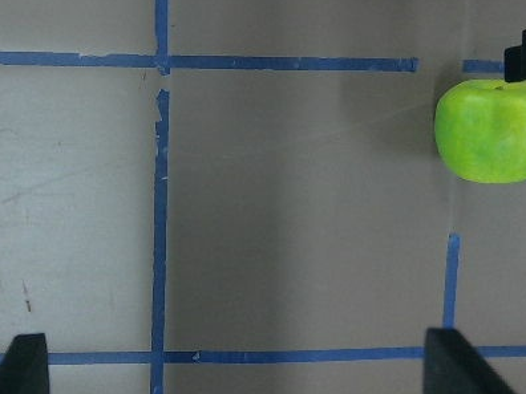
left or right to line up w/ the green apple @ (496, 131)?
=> right
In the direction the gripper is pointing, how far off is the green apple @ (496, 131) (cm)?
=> 26.1
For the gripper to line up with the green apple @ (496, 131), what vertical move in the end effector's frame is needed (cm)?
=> up 2.2
